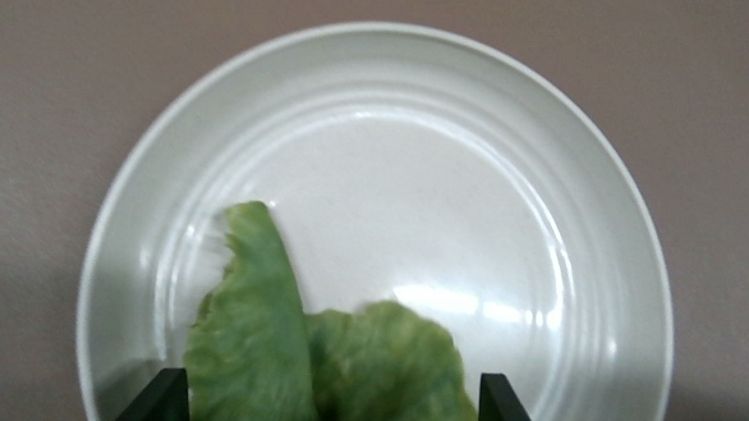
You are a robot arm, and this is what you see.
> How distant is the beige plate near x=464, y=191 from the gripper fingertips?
About 90 mm from the beige plate near x=464, y=191.
